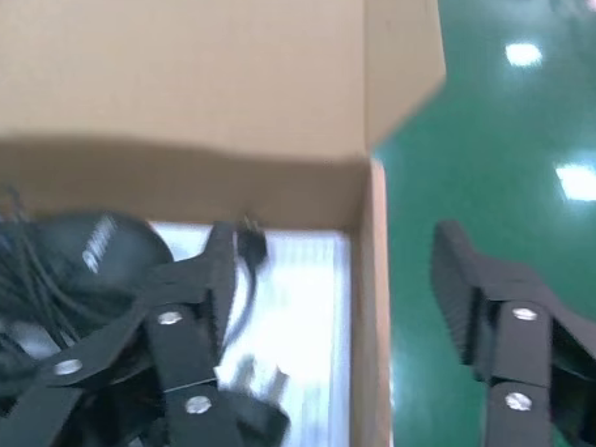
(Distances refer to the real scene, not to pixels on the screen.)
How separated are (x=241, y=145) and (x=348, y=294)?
0.298ft

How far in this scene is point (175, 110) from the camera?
295mm

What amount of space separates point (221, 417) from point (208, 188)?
0.723 feet

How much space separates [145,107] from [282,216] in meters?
0.091

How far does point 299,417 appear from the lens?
0.790 ft

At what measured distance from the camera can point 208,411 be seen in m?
0.088

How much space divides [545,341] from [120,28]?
299 mm

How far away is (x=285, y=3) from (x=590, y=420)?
299 mm

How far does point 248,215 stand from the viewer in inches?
12.14

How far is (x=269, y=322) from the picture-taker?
271 mm

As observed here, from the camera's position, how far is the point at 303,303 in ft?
0.911

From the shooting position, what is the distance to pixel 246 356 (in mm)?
253

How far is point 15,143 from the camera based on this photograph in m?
0.285

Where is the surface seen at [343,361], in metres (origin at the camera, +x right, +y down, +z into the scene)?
(0.021, 0.063, 0.259)

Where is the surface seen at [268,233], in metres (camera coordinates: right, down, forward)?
(-0.016, 0.005, 0.309)

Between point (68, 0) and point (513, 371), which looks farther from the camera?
point (68, 0)

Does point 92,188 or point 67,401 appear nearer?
point 67,401

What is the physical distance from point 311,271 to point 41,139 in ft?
0.492

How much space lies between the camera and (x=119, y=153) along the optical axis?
288 millimetres

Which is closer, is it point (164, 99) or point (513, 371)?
point (513, 371)

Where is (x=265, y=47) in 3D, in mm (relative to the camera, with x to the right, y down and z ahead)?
(-18, -99, 322)
